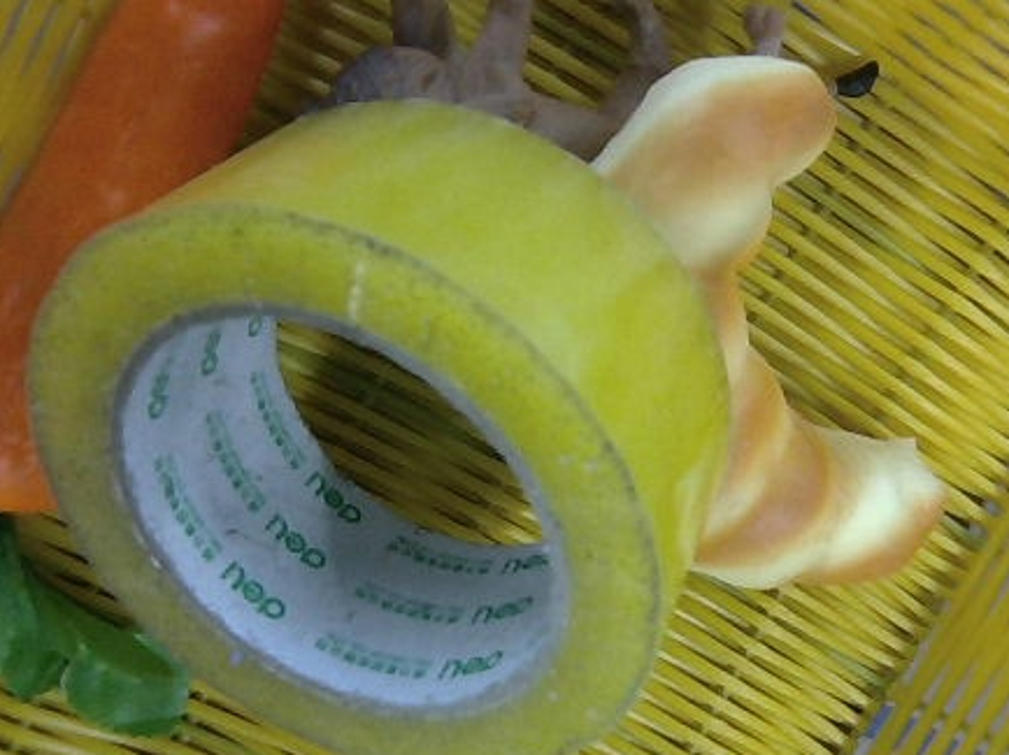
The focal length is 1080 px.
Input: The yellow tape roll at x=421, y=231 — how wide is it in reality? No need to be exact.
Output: About 11 cm, judging by the image.
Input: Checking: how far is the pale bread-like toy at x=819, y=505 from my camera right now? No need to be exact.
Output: Estimated at 23 cm.
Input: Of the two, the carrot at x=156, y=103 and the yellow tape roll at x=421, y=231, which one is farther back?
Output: The carrot is farther.
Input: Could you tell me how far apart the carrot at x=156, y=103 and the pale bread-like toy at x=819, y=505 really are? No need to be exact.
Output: I'd say 15 cm.
